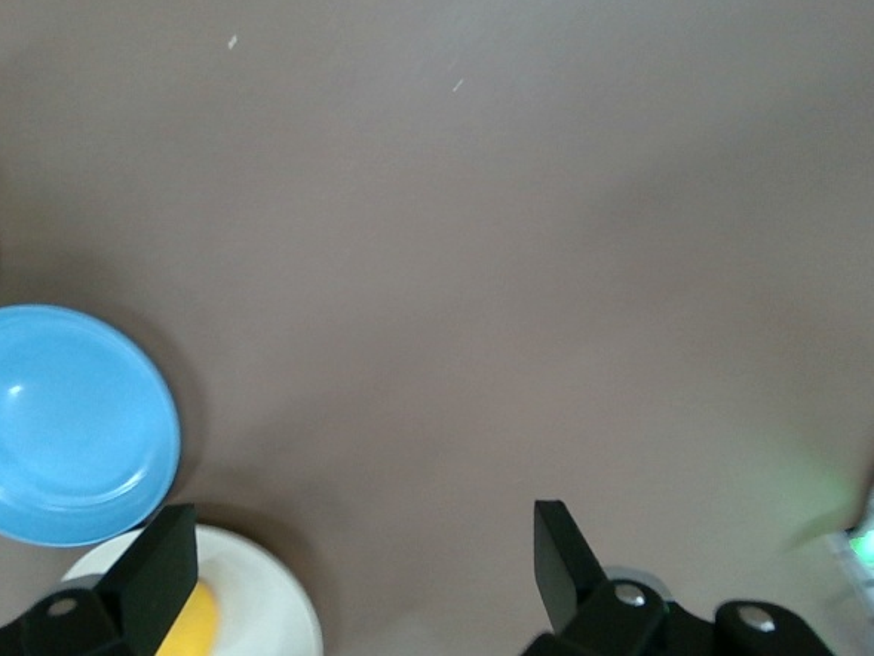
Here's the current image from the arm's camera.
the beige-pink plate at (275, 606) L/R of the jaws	left
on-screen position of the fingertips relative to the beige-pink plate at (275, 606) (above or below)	above
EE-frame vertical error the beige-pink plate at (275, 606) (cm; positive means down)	23
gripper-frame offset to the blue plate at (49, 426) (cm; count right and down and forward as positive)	(-26, 7, 28)
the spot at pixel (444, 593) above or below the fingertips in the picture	below
